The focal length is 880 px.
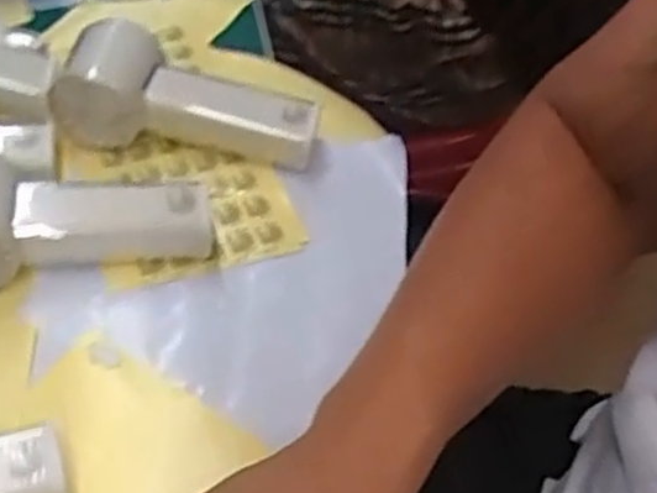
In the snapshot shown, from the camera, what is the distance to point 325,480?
309 mm

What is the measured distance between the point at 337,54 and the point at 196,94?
0.389m

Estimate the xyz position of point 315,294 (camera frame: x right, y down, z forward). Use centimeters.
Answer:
(-0.7, 2.5, 46.5)

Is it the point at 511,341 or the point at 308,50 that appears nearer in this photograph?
the point at 511,341

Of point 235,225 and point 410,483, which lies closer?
point 410,483

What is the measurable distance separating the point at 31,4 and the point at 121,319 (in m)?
0.297

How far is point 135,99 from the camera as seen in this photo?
500mm

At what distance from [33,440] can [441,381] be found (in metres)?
0.170

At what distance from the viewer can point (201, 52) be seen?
597mm

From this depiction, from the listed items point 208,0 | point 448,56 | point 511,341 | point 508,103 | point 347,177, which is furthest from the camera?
point 508,103

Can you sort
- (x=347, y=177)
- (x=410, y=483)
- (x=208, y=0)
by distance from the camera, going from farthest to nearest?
(x=208, y=0) > (x=347, y=177) > (x=410, y=483)

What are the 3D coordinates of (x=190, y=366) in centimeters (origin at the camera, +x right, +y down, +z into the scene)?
(-6.6, 5.8, 41.9)

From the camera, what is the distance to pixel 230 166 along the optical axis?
0.510m

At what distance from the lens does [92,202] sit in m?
0.445

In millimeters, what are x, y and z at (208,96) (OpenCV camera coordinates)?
(-70, -87, 509)

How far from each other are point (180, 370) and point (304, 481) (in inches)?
4.90

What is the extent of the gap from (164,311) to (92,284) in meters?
0.042

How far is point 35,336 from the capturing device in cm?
42.4

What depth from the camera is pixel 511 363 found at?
0.398m

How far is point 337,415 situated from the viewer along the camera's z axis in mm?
346

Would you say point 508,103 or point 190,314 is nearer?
point 190,314

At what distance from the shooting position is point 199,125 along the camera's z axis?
50.3 centimetres

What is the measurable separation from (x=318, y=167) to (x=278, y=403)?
0.163 metres
